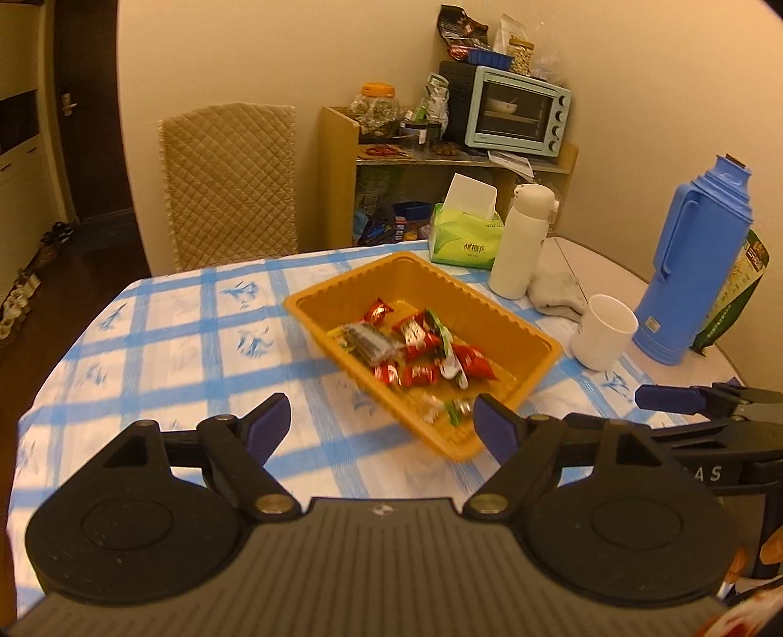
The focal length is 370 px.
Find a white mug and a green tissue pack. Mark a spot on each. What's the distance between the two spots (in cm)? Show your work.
White mug: at (607, 326), depth ≈ 41.8 cm
Green tissue pack: at (466, 239), depth ≈ 62.1 cm
Offset in the image plane ≈ 20.9 cm
Depth offset = 62.1 - 41.8 = 20.3 cm
Total distance = sqrt(offset in the image plane^2 + depth offset^2) = sqrt(20.9^2 + 20.3^2) = 29.1 cm
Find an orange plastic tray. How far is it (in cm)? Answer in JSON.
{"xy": [520, 352], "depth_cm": 44.1}
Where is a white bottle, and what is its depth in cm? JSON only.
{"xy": [526, 229], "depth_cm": 51.4}
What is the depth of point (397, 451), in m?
0.358
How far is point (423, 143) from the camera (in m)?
1.116
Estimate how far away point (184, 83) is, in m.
0.947
